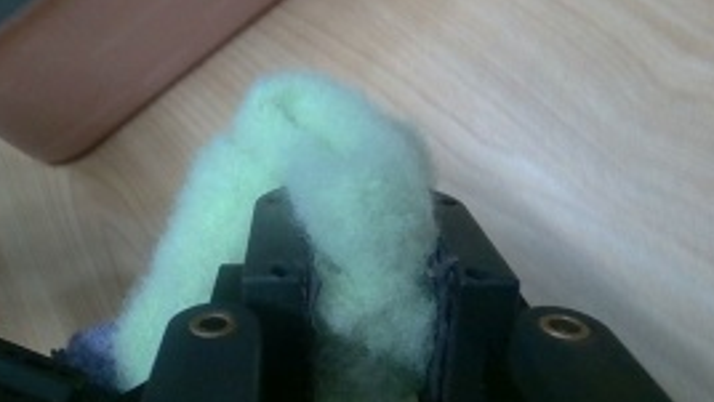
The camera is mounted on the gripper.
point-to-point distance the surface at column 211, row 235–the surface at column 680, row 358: 13.0 centimetres.
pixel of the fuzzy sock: column 334, row 158
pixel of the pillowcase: Pillowcase not found.
